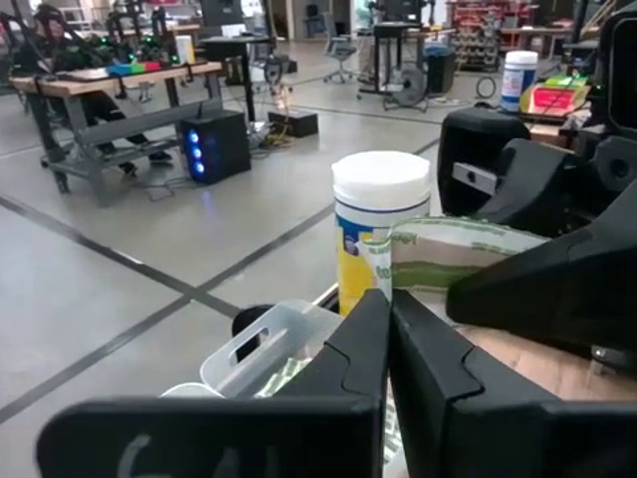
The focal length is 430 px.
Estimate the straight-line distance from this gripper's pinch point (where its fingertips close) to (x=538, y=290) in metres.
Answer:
0.051

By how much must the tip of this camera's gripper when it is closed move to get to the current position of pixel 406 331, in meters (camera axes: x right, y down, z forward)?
(-0.002, -0.002, -0.027)

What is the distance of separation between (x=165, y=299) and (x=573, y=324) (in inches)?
85.91

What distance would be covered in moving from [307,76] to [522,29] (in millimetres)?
2934

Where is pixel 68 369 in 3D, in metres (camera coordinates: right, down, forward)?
(-0.978, 0.515, 1.757)

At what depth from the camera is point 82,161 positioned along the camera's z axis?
3.244 metres

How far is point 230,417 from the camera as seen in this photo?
0.115 feet

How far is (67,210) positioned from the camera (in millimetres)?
3184

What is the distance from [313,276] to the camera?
2215 mm

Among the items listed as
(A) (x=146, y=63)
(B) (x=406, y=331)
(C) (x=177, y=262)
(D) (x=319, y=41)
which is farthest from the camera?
(D) (x=319, y=41)

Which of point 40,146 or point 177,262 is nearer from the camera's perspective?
point 177,262

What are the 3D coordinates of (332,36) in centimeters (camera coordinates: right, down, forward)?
(21.5, -292.5, 621.7)

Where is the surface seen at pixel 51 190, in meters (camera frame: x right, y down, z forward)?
(-2.091, -0.381, 3.539)

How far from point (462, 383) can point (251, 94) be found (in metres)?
4.540

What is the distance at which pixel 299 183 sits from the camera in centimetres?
339.8

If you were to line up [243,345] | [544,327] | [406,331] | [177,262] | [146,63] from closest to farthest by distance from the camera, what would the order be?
[406,331] → [544,327] → [243,345] → [177,262] → [146,63]

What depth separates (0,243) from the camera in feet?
9.126

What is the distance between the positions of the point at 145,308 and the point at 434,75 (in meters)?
4.843

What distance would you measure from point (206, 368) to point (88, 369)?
5.276 feet

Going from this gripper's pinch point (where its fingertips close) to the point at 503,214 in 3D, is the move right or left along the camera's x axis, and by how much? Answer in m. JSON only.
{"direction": "right", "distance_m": 0.050}

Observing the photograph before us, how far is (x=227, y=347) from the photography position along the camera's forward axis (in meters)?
0.431

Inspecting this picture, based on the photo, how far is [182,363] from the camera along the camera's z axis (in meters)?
1.726

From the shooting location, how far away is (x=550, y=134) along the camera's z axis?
1.337m

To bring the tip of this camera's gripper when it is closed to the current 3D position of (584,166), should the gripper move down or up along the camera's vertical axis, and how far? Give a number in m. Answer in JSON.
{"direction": "up", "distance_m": 0.049}

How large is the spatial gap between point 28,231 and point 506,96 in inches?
116.00

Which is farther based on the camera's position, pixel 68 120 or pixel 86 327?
pixel 68 120

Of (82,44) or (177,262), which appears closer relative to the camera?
(177,262)
